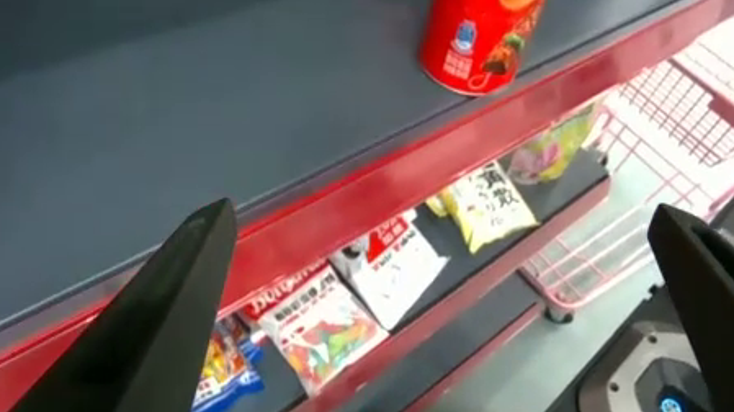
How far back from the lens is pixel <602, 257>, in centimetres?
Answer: 137.3 cm.
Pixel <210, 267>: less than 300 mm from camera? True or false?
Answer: True.
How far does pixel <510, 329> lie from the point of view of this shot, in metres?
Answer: 1.162 m.
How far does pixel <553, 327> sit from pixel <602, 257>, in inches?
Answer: 10.5 in.
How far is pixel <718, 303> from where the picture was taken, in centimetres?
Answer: 9.5 cm.
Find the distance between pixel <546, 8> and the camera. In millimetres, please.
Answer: 412 mm.
